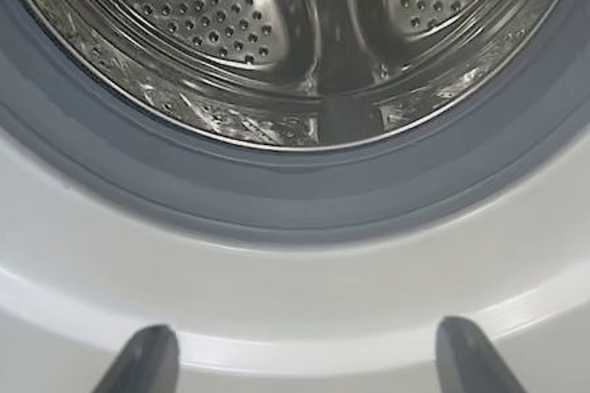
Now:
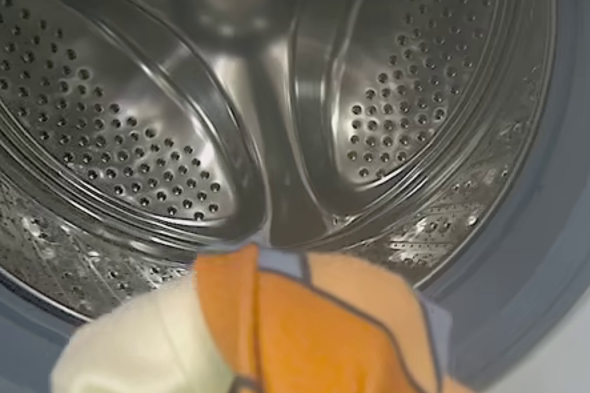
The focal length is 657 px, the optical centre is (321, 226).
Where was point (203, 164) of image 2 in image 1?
[255, 4]
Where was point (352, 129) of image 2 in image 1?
out of view
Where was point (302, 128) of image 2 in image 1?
out of view
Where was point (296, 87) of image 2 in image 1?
out of view
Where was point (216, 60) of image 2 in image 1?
out of view
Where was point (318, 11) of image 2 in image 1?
out of view
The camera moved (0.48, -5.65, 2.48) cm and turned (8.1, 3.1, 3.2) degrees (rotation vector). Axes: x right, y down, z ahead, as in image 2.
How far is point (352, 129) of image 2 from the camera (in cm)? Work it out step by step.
Match in image 1: out of view, so can't triangulate
Depth by eye ≈ 57.6 cm
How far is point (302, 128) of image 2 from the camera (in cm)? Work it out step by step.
Match in image 1: out of view, so can't triangulate
Depth by eye ≈ 57.3 cm
